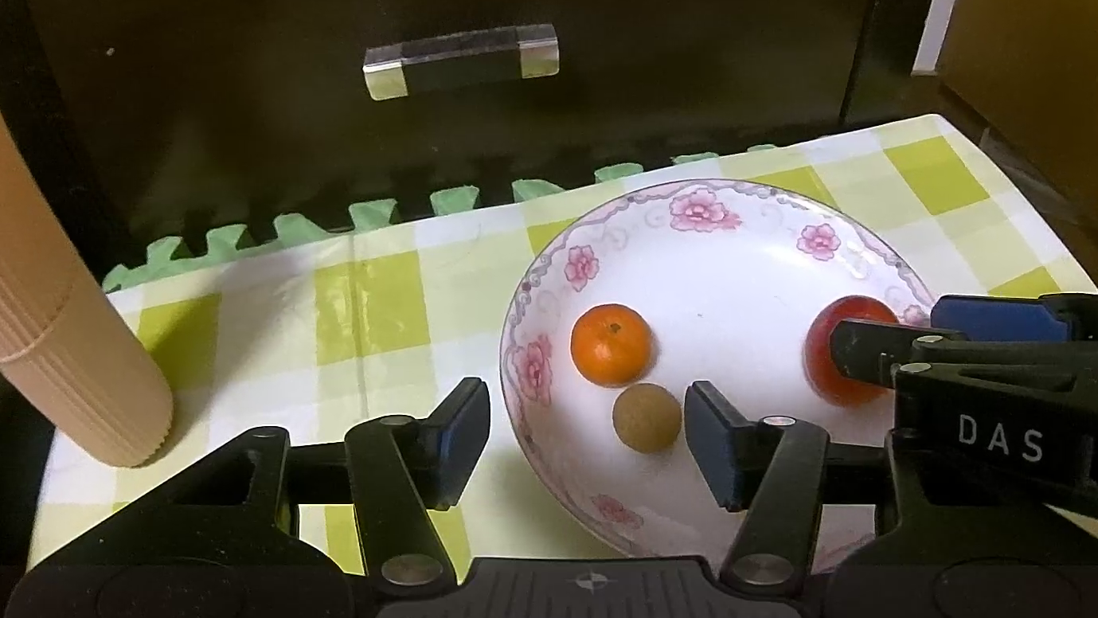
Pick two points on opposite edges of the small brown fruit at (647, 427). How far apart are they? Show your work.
Physical size ≈ 2.7 cm
Endpoints: (647, 382), (647, 454)
Size in the image = 454 - 382 = 72 px
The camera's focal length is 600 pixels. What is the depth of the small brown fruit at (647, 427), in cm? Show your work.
Depth = focal length * physical size / size in the image = 600 * 2.7 / 72 = 22.5 cm
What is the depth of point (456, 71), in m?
0.261
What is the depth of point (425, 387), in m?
0.245
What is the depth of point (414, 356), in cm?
25.5
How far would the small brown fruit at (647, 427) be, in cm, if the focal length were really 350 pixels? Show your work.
Depth = focal length * physical size / size in the image = 350 * 2.7 / 72 = 13.1 cm
